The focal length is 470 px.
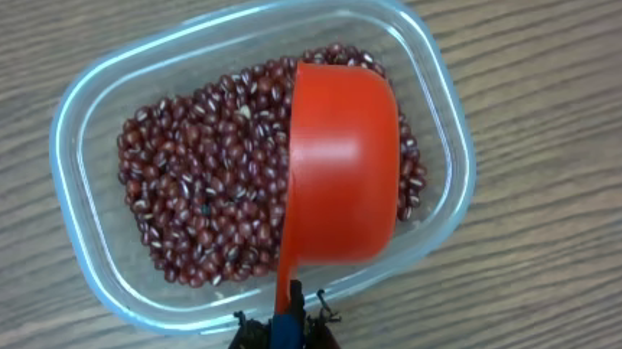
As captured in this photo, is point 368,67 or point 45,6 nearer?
point 368,67

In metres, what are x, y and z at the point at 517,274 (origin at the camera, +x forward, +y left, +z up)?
(0.258, -0.113, -0.055)

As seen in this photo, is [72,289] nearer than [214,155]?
No

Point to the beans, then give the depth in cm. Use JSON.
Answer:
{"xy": [195, 193], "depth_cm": 20.7}

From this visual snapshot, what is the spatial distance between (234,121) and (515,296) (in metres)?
0.18

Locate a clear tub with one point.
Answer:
(59,166)

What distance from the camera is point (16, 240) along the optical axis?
0.785 ft

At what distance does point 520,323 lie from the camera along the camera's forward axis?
0.26 metres

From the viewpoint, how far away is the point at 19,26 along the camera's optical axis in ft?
0.82

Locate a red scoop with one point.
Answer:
(344,179)

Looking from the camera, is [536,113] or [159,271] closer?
[159,271]

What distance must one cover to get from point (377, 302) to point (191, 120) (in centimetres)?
13.4

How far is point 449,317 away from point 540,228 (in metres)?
0.07

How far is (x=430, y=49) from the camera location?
0.19 meters

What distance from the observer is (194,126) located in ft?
0.70

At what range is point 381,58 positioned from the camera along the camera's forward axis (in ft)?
0.70

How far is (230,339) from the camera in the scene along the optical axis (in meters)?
0.24

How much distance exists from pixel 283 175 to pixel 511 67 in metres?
0.15

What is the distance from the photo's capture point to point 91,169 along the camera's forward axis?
18.5 centimetres

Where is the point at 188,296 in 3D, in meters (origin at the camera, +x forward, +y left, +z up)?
(0.203, 0.054, -0.053)
